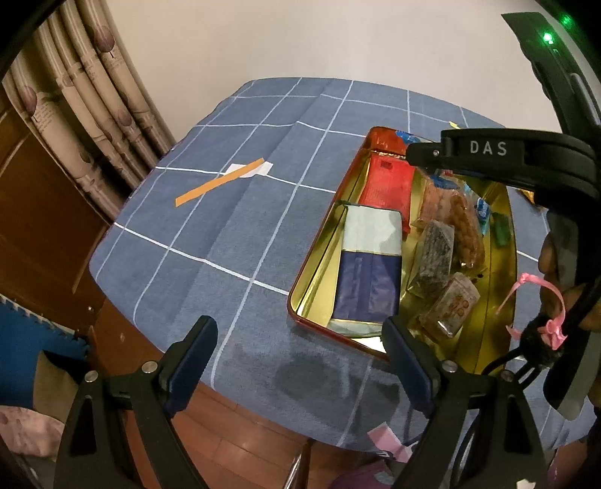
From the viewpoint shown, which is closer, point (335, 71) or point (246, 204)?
point (246, 204)

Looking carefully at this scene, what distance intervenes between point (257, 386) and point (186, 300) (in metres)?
0.110

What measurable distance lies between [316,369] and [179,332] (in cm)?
13.5

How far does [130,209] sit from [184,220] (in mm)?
140

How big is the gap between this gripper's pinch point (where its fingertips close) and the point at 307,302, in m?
0.066

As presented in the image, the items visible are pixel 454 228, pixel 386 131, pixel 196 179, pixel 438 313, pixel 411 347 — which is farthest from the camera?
pixel 196 179

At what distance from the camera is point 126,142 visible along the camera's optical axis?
2.040ft

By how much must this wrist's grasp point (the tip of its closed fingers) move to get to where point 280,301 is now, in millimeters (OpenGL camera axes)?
(-17, -6, -75)

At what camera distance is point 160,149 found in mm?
780

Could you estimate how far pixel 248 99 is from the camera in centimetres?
41.4

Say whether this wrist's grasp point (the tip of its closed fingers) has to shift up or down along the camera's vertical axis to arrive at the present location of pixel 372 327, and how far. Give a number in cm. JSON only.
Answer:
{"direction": "down", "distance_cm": 2.1}

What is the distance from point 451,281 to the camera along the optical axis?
16.6cm

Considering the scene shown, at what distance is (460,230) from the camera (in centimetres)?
17.7

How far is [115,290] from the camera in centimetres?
23.5

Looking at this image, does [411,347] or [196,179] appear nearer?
[411,347]

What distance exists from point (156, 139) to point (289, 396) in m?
1.008

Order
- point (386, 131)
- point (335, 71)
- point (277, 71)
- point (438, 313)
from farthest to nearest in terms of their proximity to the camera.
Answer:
point (277, 71) → point (335, 71) → point (386, 131) → point (438, 313)

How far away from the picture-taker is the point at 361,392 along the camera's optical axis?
15.9cm

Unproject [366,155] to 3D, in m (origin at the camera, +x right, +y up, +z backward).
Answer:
(0.078, 0.117, -0.244)

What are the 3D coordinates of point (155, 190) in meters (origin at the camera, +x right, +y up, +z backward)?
(-0.232, 0.105, -0.310)

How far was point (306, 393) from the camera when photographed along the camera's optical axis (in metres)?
0.166

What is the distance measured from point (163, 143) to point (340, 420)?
106.1 centimetres

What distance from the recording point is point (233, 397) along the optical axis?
0.173 m

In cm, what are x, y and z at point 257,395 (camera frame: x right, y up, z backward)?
(-3.5, -11.8, -17.0)

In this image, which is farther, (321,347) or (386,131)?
(386,131)

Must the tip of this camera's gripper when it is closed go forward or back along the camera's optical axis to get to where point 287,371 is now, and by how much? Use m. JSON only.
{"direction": "forward", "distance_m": 0.046}

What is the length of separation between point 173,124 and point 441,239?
3.262 ft
